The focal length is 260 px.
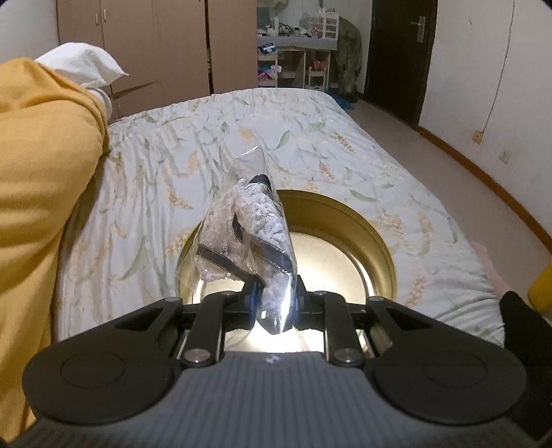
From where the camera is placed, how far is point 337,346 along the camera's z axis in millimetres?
64

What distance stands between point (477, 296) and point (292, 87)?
2606mm

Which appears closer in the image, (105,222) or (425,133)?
(105,222)

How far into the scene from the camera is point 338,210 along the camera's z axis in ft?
1.22

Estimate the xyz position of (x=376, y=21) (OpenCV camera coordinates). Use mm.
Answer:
(1114, -2153, 2018)

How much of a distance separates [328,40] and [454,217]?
202.3cm

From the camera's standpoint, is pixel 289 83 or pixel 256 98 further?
pixel 289 83

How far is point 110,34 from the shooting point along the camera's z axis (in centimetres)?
123.6

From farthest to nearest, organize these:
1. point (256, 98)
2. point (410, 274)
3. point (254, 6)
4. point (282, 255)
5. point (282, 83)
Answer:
point (282, 83) → point (254, 6) → point (256, 98) → point (410, 274) → point (282, 255)

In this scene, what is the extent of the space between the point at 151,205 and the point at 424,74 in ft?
8.03

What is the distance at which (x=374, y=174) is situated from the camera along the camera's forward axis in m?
0.53

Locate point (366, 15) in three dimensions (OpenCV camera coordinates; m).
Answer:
(1.054, -2.316, 2.086)

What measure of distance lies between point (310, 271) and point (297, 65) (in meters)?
2.49

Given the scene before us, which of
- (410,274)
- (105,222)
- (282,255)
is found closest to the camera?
(282,255)

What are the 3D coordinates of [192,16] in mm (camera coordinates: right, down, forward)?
(-600, -1502, 1385)

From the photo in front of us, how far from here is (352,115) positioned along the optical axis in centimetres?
237.9

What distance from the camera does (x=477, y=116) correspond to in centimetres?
141.5

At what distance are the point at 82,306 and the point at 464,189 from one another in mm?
2108

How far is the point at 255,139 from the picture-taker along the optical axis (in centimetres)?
62.9

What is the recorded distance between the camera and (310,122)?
0.69 metres

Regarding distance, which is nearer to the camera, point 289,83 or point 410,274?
point 410,274

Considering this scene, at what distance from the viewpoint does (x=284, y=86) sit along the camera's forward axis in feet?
7.71

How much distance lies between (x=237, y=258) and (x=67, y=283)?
39.7cm
